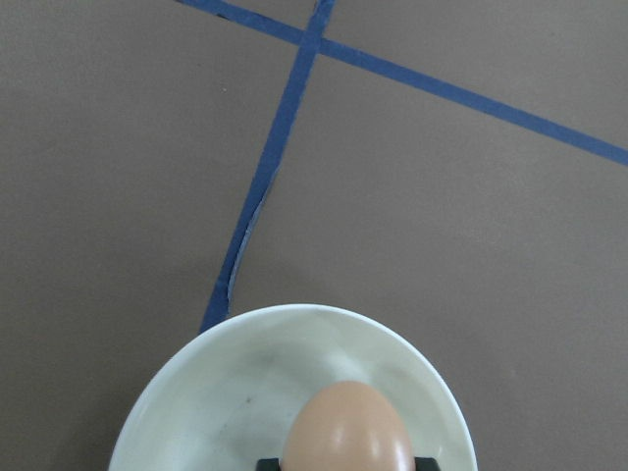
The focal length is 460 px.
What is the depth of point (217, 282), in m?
0.205
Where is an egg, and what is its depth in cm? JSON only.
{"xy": [347, 429], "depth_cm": 15.6}
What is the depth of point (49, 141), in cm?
20.7
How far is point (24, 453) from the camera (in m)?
0.176
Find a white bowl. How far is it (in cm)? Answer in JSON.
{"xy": [219, 407], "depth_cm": 18.4}
